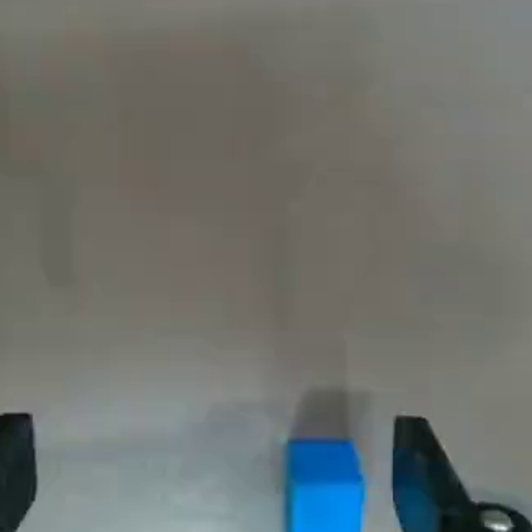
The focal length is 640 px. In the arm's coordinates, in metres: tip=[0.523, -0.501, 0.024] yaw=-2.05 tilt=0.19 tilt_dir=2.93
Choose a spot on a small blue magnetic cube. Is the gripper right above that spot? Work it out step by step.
Small blue magnetic cube: at (323, 478)
Going straight down, the gripper lands at: (219, 379)
Offset right in the image ≈ 0.027 m
Offset up in the image ≈ -0.020 m
Image right, in the arm's axes = (cos(yaw), sin(yaw)) = (cos(-2.05), sin(-2.05)) = (-0.461, -0.887)
Image up, in the arm's axes = (-sin(yaw), cos(yaw)) = (0.887, -0.461)
Move = offset right · image right + offset up · image up = 0.027 · (-0.461, -0.887) + (-0.020) · (0.887, -0.461) = (-0.030, -0.015) m
Goal = tip + move = (0.523, -0.501) + (-0.030, -0.015) = (0.493, -0.516) m
Length of the move = √((-0.030)² + (-0.015)²) = 0.034 m
Lined up (within 0.02 m)? 0.034 ≥ 0.02, so no
